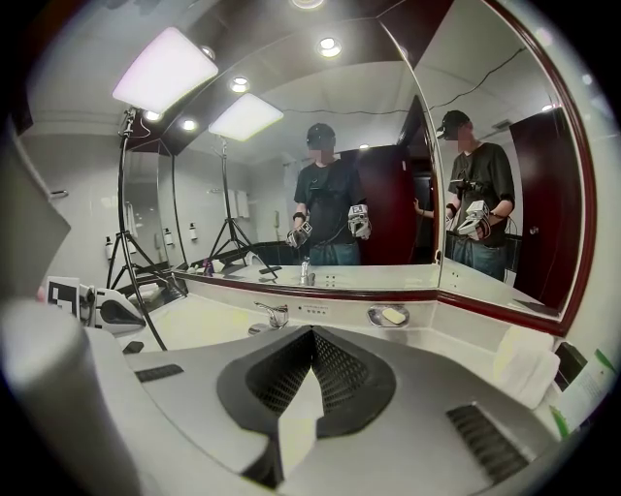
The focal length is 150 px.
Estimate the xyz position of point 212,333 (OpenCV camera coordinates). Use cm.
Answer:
(-35.1, 29.4, 42.1)

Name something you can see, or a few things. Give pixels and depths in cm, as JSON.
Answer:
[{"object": "faucet", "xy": [271, 312], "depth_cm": 36.9}]

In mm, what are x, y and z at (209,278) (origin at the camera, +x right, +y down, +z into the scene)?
(-501, 134, 622)

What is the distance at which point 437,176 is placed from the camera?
0.697 metres

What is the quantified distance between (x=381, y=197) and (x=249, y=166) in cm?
185.4

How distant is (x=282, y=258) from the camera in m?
2.141

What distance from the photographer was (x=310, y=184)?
100.3 centimetres

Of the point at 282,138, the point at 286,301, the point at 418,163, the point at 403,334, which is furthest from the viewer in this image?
the point at 282,138

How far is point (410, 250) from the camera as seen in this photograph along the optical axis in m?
1.501

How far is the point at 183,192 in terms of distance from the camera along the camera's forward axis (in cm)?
109.6

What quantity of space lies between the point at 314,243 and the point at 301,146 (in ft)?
5.010

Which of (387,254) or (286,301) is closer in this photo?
(286,301)

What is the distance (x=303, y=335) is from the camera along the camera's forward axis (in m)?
0.094

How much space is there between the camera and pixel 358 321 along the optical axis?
411 mm

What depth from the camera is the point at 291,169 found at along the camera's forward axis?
1888mm

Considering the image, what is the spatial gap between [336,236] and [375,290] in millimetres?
684

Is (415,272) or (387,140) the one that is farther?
(387,140)

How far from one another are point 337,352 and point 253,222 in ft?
7.224
